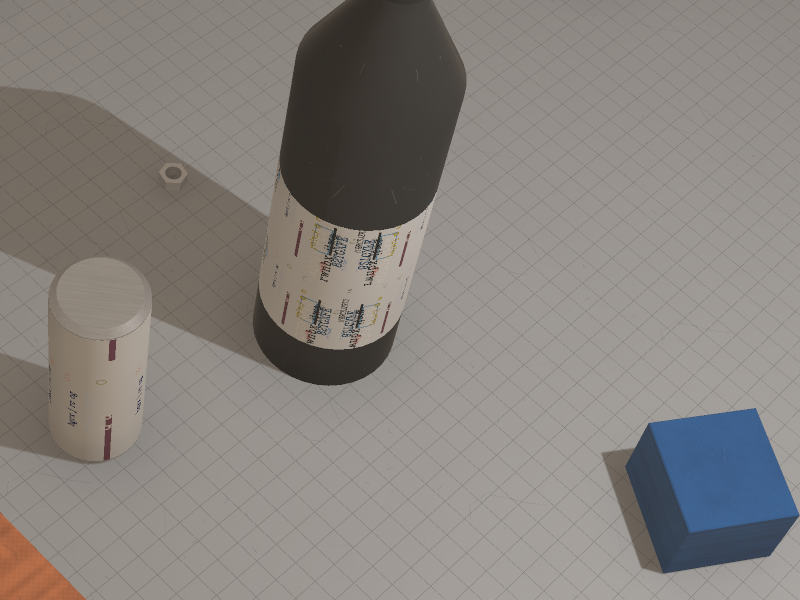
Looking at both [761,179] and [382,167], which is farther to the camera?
[761,179]

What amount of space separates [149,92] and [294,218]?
0.26 meters

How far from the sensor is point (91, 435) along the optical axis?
3.173 feet

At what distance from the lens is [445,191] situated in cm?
115.2

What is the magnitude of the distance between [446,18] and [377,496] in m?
0.39

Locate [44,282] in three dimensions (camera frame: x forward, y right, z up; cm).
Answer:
(106.0, -21.6, 1.1)

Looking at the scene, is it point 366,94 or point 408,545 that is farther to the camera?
point 408,545

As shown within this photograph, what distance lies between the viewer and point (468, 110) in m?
1.20

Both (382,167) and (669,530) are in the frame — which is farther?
(669,530)

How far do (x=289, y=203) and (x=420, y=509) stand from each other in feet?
0.66

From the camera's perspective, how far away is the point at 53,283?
903 mm

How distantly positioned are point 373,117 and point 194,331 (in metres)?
0.25

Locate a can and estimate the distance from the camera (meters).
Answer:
(97, 356), 0.902 meters

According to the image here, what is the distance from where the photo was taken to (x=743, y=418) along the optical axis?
3.350ft

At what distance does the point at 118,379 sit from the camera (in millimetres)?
926

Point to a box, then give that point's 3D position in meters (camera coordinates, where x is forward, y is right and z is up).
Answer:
(710, 490), at (0.989, 0.176, -0.108)

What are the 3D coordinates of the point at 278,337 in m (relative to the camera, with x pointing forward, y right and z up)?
(1.029, -0.072, -0.022)

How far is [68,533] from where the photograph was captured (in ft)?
3.17

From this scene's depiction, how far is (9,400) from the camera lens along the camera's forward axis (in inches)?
39.74
